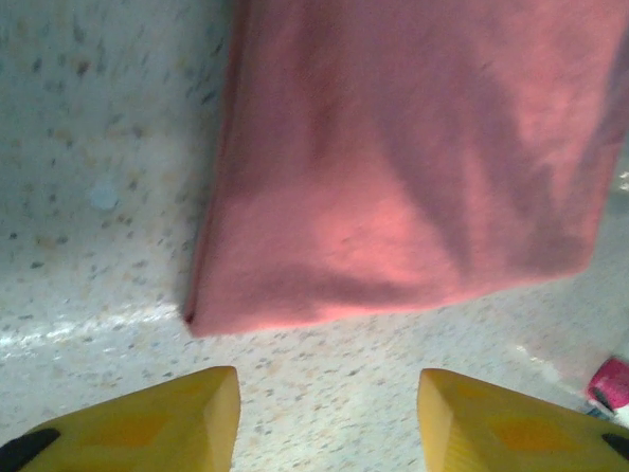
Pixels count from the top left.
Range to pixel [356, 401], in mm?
206 millimetres

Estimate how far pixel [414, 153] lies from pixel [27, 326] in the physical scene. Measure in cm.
13.4 centimetres

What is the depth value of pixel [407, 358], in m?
0.218 metres

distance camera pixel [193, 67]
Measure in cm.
11.3 centimetres

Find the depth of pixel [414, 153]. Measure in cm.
15.2 centimetres

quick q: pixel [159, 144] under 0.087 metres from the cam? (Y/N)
N

